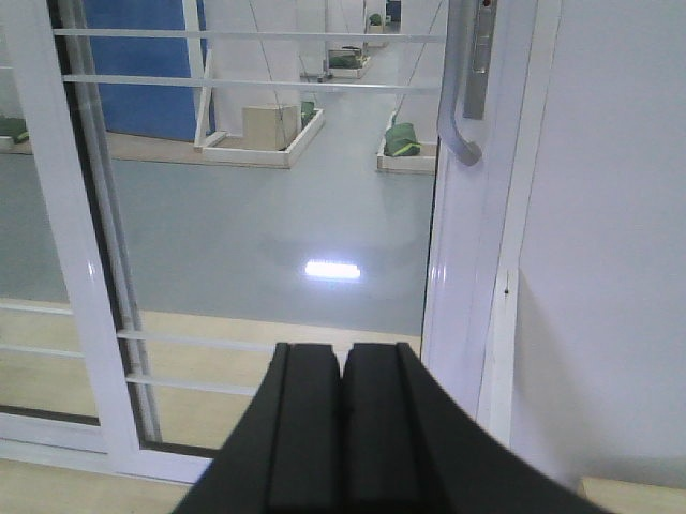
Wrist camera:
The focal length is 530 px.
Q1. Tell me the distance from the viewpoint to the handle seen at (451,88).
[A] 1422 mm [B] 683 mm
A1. [B] 683 mm

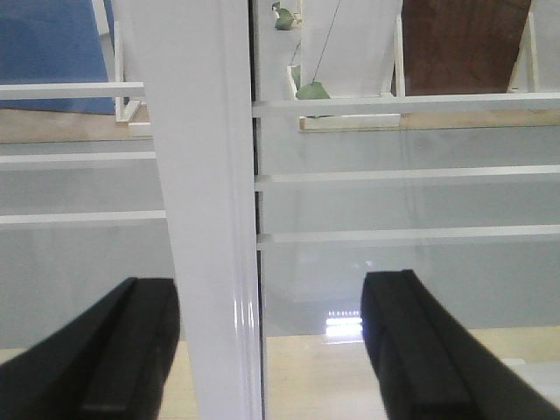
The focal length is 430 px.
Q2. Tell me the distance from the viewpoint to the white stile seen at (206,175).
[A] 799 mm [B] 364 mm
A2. [B] 364 mm

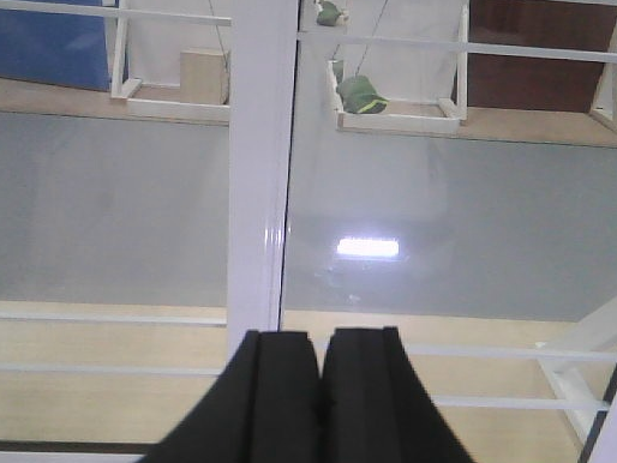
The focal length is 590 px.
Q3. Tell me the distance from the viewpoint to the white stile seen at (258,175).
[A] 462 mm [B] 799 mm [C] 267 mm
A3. [B] 799 mm

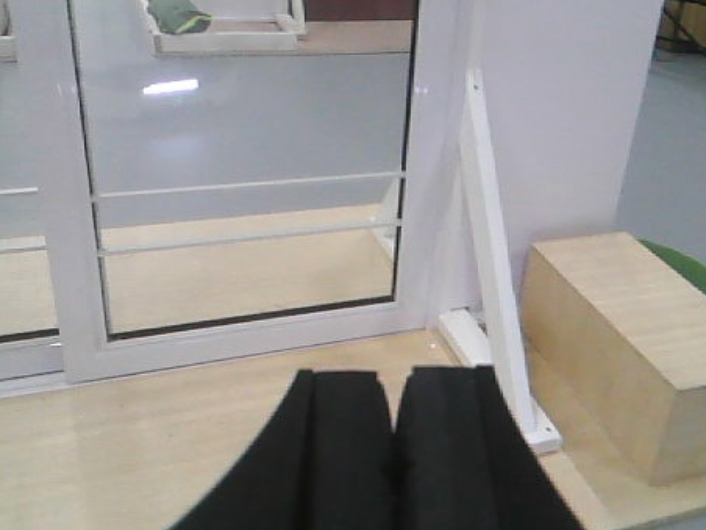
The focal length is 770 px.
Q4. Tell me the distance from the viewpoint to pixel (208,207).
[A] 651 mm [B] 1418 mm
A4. [B] 1418 mm

